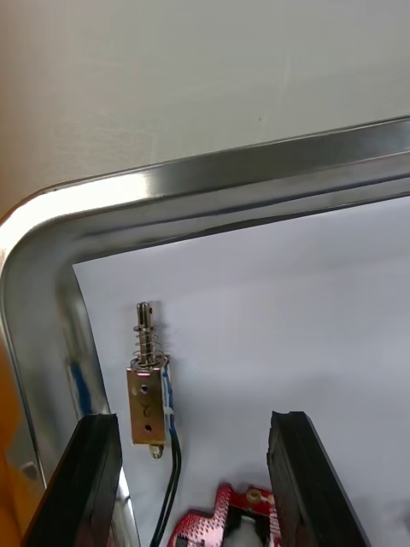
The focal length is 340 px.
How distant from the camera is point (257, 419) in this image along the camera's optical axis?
0.139 m

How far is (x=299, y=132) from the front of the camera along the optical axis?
0.136 m

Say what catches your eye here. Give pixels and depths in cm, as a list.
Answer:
- metal tray (214, 184): 10.5 cm

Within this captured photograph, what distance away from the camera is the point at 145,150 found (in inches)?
5.35

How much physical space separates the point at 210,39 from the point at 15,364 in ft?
0.467

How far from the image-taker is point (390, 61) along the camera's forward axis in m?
0.134

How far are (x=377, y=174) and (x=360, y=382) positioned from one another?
0.083 meters

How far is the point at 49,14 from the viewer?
0.133 metres

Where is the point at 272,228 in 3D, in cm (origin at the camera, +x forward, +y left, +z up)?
(13.4, -3.0, 1.5)

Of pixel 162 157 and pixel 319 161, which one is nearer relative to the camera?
pixel 319 161

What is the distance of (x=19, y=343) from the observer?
11.3cm

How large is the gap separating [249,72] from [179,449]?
0.515 ft

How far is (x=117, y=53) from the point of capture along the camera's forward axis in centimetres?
13.4

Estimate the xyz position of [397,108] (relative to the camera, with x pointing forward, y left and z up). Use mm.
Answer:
(135, -82, 63)

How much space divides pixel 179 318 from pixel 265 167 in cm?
6.7

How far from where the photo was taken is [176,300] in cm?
13.6
